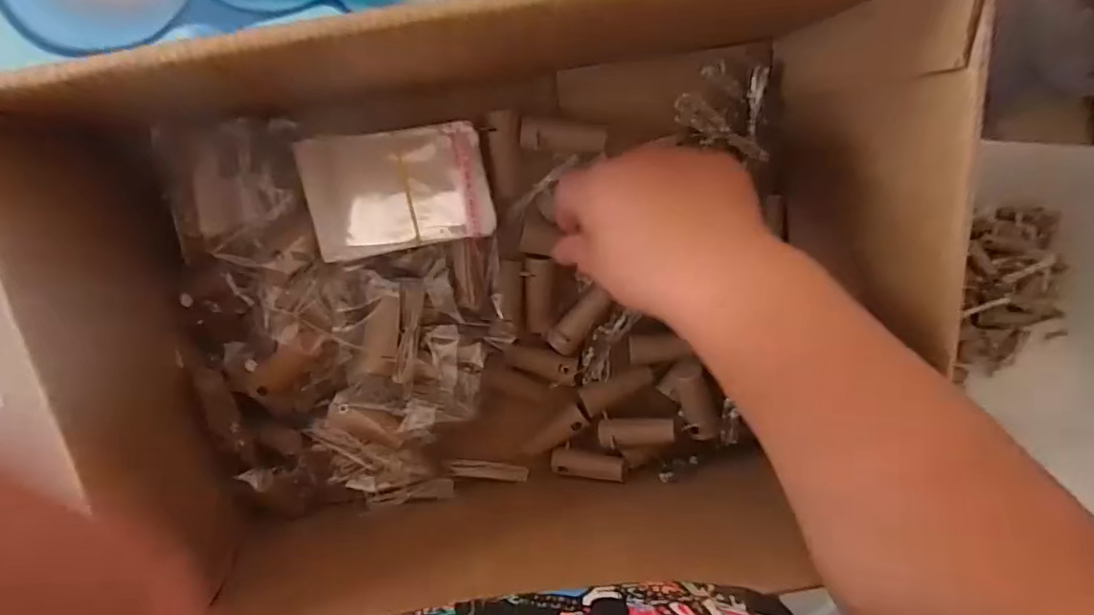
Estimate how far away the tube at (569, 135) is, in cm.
35.0
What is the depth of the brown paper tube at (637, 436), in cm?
39.9
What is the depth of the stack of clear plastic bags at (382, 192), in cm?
33.6
